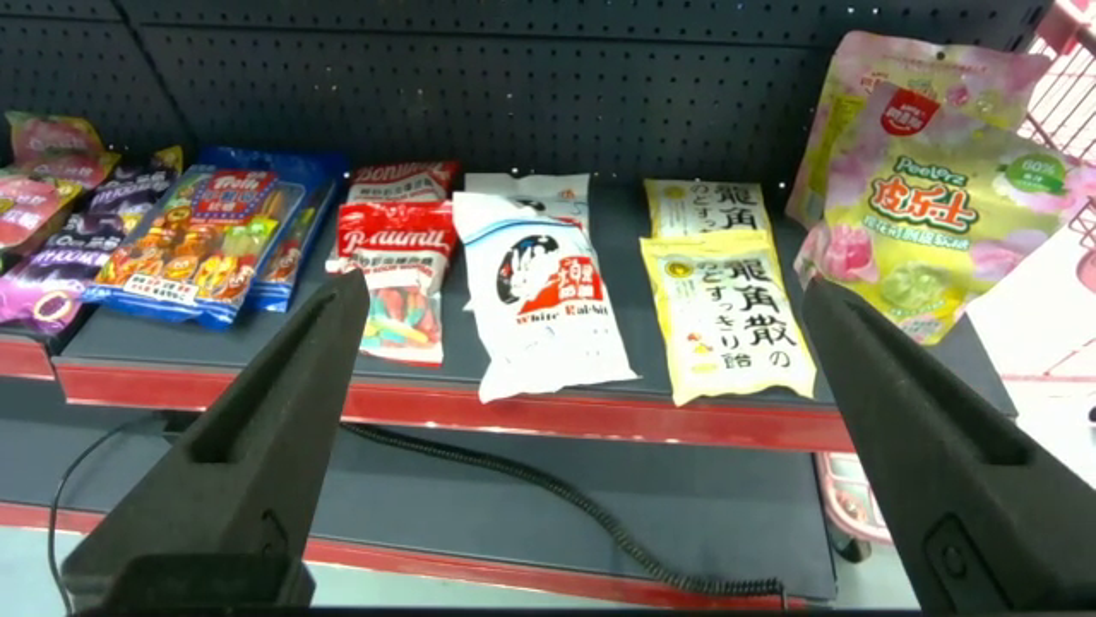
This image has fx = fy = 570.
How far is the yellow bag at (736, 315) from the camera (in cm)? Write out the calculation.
Real span ≈ 12.1 cm
Edge pixels: (662, 331), (788, 304)
Span in the image = √((788 - 662)² + (331 - 304)²) = 129 px
Depth = focal length × real span / span in the image = 570 × 12.1 / 129 = 53.5 cm
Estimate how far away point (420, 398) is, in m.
0.495
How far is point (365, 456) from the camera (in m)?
0.864
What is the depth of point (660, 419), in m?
0.488
